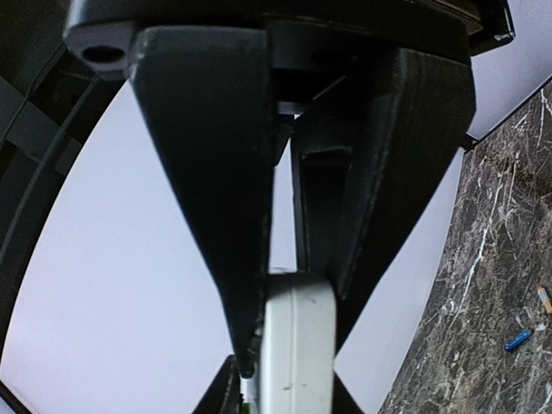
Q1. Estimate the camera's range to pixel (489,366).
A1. Around 0.268 meters.

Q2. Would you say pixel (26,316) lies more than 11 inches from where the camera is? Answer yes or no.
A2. Yes.

